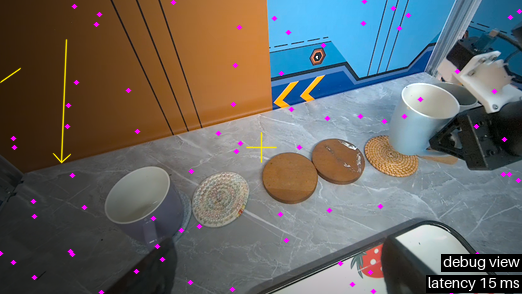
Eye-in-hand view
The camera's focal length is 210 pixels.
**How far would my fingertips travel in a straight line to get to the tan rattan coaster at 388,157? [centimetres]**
42.8 cm.

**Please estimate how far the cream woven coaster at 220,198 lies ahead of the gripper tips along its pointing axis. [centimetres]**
23.6 cm.

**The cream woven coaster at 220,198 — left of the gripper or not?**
Yes.

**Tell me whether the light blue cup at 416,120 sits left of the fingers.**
No.

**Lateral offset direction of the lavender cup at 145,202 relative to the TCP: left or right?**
Left.

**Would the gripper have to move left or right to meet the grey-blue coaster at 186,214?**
Left.

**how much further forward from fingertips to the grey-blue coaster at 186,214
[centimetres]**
21.5 cm.

